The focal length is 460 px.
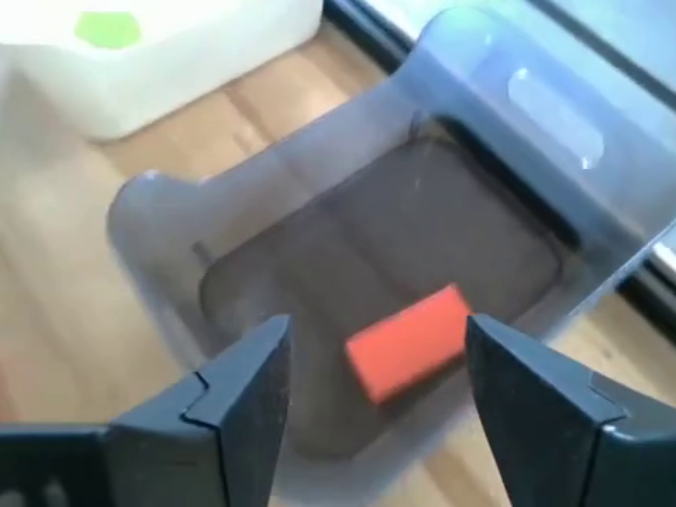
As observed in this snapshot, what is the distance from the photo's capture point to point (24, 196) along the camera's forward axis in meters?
0.263

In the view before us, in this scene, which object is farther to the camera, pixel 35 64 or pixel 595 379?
pixel 35 64

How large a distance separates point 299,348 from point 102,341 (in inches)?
3.90

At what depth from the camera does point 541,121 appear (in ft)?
0.749

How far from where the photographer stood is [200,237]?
8.80 inches

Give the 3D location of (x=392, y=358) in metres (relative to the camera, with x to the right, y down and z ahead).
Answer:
(0.026, 0.049, 0.214)

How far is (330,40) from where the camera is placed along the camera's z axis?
32.2 centimetres

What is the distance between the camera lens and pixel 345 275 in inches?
9.73

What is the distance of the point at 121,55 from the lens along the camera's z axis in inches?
9.16

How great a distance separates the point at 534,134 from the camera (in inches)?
9.24

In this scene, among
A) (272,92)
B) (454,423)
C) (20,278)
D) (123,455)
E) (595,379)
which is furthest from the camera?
(272,92)

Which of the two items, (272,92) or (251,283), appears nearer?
(251,283)

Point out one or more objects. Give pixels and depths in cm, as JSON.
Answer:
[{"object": "white bin", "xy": [164, 41], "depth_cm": 24.2}, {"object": "green block", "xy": [107, 28], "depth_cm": 27.5}]

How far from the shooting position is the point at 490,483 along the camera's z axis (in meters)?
0.205

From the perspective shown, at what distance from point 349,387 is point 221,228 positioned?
0.333 ft

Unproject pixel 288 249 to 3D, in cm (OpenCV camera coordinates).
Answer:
(-2.7, -0.2, 25.2)

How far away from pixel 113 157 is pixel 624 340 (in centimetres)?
30.6

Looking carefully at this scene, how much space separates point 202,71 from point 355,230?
135 millimetres
